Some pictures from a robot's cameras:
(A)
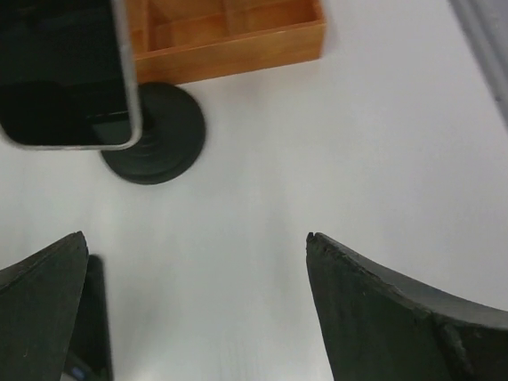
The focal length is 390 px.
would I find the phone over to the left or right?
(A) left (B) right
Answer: (A) left
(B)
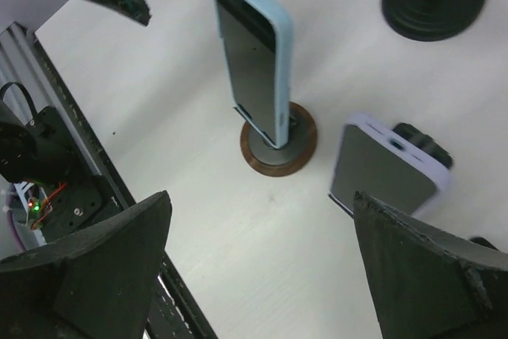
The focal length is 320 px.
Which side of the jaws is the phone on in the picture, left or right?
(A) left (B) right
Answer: (B) right
